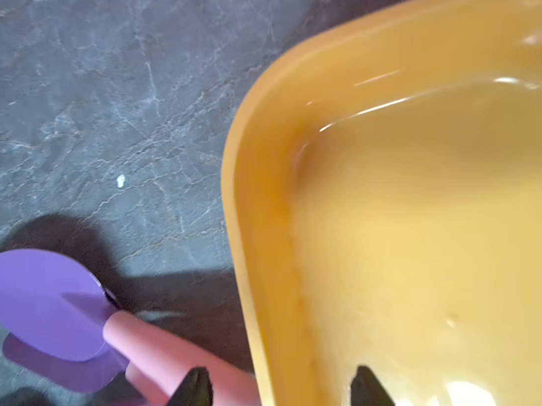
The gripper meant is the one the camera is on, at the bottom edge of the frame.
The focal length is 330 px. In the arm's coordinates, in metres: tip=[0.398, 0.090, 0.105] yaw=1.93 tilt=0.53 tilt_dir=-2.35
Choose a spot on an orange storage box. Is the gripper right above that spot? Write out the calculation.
Orange storage box: at (492, 157)
Spot straight below the gripper: (316, 302)
Gap right in the image ≈ 0.084 m
Gap up in the image ≈ 0.070 m
Image right, in the arm's axes = (cos(yaw), sin(yaw)) = (cos(1.93), sin(1.93)) = (-0.352, 0.936)
Image up, in the arm's axes = (-sin(yaw), cos(yaw)) = (-0.936, -0.352)
Move = gap right · image right + gap up · image up = 0.084 · (-0.352, 0.936) + 0.070 · (-0.936, -0.352) = (-0.095, 0.054) m
Goal = tip + move = (0.398, 0.090) + (-0.095, 0.054) = (0.303, 0.144) m
Length of the move = √((-0.095)² + 0.054²) = 0.109 m
Lined up (within 0.02 m)? 0.109 ≥ 0.02, so no
